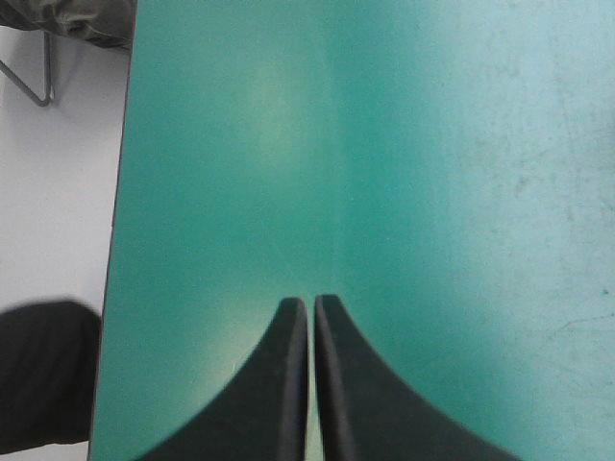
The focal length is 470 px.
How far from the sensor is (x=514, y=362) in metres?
0.281

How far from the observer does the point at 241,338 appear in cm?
31.9

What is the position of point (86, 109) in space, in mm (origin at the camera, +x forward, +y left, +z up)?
(1316, 599, 265)

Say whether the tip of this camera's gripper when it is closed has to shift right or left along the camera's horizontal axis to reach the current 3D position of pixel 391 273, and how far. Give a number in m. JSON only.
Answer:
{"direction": "right", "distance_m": 0.055}

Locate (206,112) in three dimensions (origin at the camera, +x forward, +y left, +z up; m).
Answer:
(0.369, 0.076, 0.073)

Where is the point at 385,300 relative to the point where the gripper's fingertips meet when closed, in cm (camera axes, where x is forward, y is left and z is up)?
(18.9, -5.1, -2.9)

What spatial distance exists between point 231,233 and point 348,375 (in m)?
0.265

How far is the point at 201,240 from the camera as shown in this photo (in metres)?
0.342

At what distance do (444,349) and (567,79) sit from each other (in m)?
0.182

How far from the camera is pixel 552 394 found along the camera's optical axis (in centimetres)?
27.2

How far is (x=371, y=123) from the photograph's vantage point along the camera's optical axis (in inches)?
13.07

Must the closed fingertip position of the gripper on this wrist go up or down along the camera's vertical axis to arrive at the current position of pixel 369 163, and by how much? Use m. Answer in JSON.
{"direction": "up", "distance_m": 0.061}

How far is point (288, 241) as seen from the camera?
329mm

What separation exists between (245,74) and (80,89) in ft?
3.764

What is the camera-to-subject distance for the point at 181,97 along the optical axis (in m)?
0.378

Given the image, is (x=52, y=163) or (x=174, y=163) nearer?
(x=174, y=163)

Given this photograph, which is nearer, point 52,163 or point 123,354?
point 123,354

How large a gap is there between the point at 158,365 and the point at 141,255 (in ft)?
0.258

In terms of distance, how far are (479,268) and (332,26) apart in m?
0.203

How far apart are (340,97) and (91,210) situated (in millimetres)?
1073

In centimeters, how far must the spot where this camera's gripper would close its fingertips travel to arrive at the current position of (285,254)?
20.8

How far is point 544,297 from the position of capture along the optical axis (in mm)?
280

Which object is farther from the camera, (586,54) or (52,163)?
(52,163)

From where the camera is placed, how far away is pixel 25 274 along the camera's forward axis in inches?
49.90

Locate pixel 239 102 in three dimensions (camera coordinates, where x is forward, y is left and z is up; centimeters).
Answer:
(36.3, 4.9, 8.0)
